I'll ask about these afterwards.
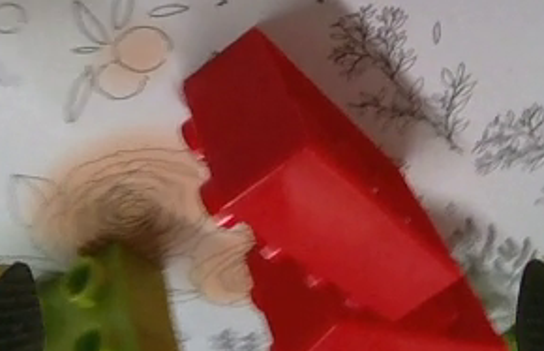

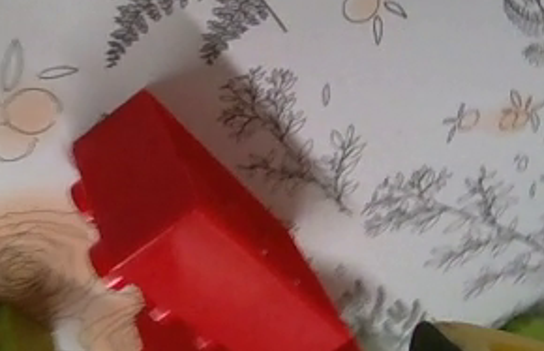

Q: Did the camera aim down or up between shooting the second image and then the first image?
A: down
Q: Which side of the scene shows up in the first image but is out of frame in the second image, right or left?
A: left
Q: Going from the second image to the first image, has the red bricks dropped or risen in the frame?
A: risen
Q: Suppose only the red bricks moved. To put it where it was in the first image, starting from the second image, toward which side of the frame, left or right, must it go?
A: right
